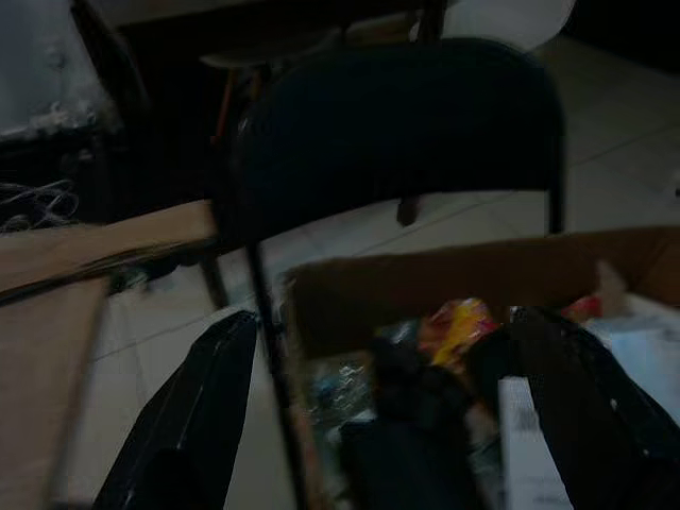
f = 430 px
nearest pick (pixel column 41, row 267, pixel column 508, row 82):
pixel column 41, row 267
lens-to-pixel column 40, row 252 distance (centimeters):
28.0
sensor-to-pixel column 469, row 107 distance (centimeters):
53.4
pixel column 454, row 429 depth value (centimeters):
41.5
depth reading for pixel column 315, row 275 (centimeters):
48.6
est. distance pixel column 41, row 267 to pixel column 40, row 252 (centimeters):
1.5
